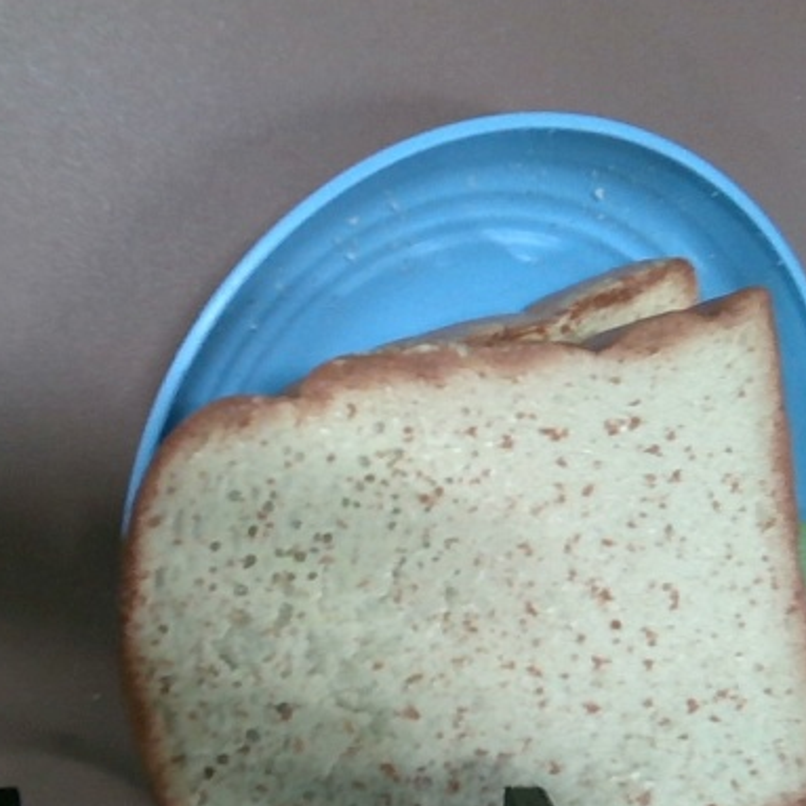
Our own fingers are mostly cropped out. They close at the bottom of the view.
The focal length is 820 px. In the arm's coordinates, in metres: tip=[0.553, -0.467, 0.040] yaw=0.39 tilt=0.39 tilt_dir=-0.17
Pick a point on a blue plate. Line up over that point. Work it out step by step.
Blue plate: pixel (478, 213)
Where the gripper would land: (265, 803)
Gap right in the image: about 0.069 m
Gap up in the image: about 0.114 m
Image right, in the arm's axes = (cos(yaw), sin(yaw)) = (cos(0.39), sin(0.39)) = (0.925, 0.380)
Image up, in the arm's axes = (-sin(yaw), cos(yaw)) = (-0.380, 0.925)
Move = gap right * image right + gap up * image up = 0.069 * (0.925, 0.380) + 0.114 * (-0.380, 0.925) = (0.021, 0.132) m
Target = tip + move = (0.553, -0.467) + (0.021, 0.132) = (0.574, -0.335) m
Distance to move = sqrt(0.021^2 + 0.132^2) = 0.134 m
Lined up to begin with (within 0.02 m)? 0.134 >= 0.02, so no
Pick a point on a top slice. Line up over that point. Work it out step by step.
Top slice: pixel (478, 655)
Where the gripper would land: (265, 803)
Gap right in the image: about 0.043 m
Gap up in the image: about 0.028 m
Image right, in the arm's axes = (cos(yaw), sin(yaw)) = (cos(0.39), sin(0.39)) = (0.925, 0.380)
Image up, in the arm's axes = (-sin(yaw), cos(yaw)) = (-0.380, 0.925)
Move = gap right * image right + gap up * image up = 0.043 * (0.925, 0.380) + 0.028 * (-0.380, 0.925) = (0.029, 0.042) m
Target = tip + move = (0.553, -0.467) + (0.029, 0.042) = (0.582, -0.425) m
Distance to move = sqrt(0.029^2 + 0.042^2) = 0.051 m
Lined up to begin with (within 0.02 m)? 0.051 >= 0.02, so no
